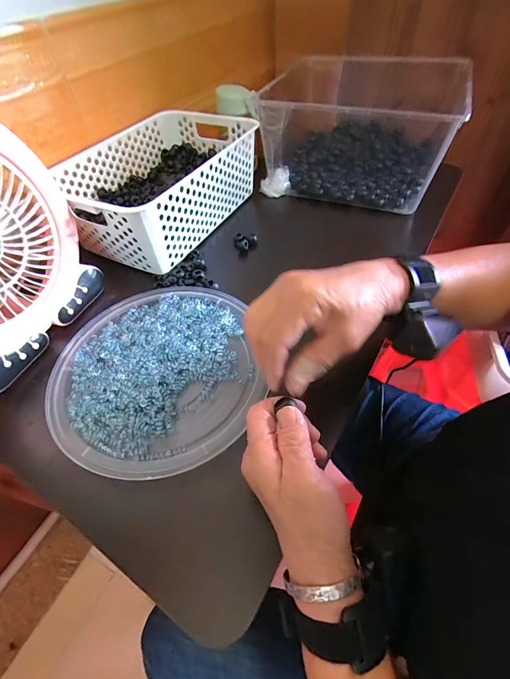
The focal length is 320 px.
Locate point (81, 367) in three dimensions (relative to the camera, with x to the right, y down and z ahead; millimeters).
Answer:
(-195, 32, 360)

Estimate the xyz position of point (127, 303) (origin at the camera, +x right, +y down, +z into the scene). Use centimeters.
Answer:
(-16.5, -4.6, 41.7)

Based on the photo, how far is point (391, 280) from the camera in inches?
10.20

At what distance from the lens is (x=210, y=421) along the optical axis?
0.318 m

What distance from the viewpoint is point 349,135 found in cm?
63.2

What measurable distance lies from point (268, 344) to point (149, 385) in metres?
0.164

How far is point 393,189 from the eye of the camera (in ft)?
1.798

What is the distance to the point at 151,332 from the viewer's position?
14.94 inches

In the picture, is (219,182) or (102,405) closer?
(102,405)

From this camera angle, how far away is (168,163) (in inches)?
23.67

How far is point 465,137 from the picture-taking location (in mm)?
664

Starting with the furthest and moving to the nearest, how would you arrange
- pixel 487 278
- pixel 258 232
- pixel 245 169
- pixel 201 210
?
pixel 258 232 > pixel 245 169 > pixel 201 210 > pixel 487 278

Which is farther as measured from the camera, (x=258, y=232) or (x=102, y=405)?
(x=258, y=232)

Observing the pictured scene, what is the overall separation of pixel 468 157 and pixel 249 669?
3.287ft

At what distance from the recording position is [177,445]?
0.303 m

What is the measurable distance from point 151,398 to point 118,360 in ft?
0.222

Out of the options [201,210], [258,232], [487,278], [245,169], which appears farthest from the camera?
[258,232]

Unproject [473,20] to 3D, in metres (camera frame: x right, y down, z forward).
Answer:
(0.334, -0.487, 0.490)

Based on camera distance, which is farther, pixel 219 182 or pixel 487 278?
pixel 219 182

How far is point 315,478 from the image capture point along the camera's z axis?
0.680 feet

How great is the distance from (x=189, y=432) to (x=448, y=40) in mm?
704

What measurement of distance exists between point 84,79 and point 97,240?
238 mm

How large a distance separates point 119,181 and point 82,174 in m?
0.073
